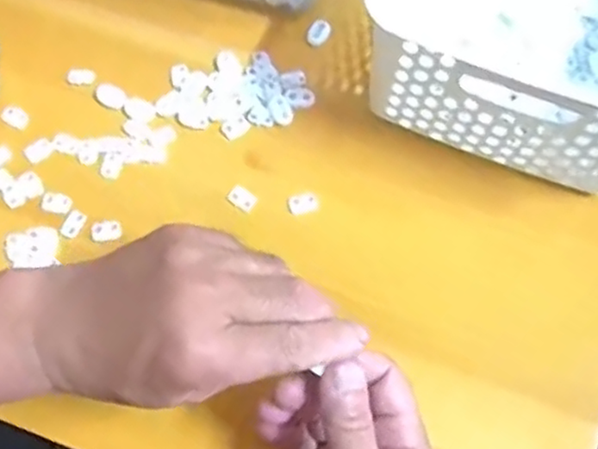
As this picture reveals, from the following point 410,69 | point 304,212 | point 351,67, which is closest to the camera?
point 410,69

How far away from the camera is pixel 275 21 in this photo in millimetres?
505

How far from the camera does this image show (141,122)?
0.460m

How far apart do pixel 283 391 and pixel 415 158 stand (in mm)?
213

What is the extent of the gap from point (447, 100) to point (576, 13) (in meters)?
0.172

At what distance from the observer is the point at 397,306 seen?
1.387ft

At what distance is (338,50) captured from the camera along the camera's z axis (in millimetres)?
494

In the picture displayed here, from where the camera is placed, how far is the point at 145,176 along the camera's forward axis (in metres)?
0.443

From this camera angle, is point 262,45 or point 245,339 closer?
point 245,339

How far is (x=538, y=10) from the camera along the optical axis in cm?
50.6

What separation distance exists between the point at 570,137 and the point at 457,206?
0.086 metres

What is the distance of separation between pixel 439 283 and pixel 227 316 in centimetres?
20.2

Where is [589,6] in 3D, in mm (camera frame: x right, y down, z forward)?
(219, -165, 507)

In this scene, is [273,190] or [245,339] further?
[273,190]

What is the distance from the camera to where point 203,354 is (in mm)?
258

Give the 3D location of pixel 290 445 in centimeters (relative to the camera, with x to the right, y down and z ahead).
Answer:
(-0.4, 12.0, 35.2)

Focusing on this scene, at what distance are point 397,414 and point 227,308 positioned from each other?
11.0 centimetres

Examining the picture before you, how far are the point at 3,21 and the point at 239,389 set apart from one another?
33.1 cm

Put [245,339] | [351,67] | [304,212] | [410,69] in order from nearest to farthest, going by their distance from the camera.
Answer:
[245,339], [410,69], [304,212], [351,67]

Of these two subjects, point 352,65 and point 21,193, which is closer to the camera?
point 21,193

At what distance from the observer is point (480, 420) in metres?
0.398

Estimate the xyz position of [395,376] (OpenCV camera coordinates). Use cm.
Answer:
(4.8, 7.5, 32.6)

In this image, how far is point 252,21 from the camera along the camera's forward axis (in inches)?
19.94
